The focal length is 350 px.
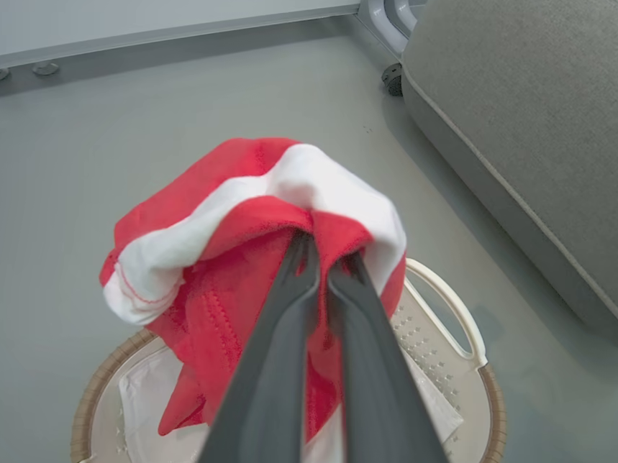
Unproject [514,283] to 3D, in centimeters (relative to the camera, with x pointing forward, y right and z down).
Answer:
(53.7, 32.2, 8.2)

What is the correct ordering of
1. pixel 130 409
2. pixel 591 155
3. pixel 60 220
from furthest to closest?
pixel 60 220 > pixel 591 155 > pixel 130 409

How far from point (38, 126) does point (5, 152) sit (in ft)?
0.21

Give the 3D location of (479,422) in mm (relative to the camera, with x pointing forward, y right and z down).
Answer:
(288, 146, 163)

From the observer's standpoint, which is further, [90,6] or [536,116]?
[90,6]

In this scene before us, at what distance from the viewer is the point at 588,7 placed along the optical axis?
0.34 meters

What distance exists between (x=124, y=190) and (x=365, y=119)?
1.431ft

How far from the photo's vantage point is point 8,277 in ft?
1.40

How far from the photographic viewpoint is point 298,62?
72.3 cm

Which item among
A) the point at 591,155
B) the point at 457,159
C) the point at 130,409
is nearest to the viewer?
the point at 130,409

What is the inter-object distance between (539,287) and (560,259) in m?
0.12

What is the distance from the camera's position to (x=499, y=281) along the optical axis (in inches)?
21.13

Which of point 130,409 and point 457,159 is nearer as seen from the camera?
point 130,409

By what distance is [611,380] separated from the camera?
1.575 feet

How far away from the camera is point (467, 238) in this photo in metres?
0.57

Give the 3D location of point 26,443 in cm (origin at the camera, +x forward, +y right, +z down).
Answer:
(34.7, -29.5, 22.2)

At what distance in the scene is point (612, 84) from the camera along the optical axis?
33.5cm

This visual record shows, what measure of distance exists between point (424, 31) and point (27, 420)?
0.70m

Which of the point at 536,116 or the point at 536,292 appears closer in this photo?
the point at 536,116

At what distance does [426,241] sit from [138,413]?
1.467 ft

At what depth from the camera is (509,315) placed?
1.673 feet

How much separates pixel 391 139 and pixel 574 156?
31.9cm

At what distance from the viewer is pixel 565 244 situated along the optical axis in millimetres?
423
